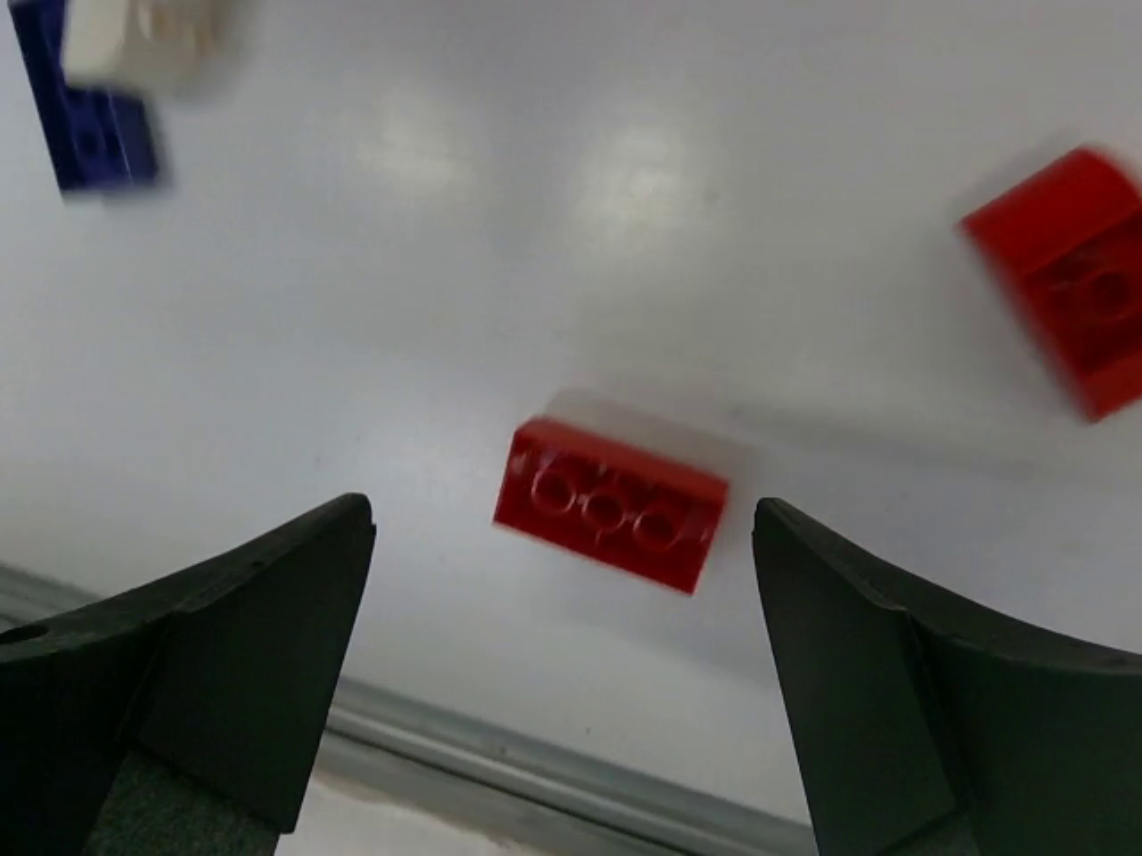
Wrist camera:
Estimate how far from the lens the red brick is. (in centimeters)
Looks like 20.4 centimetres.
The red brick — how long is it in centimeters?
Somewhere around 6.2 centimetres.
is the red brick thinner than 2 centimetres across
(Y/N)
N
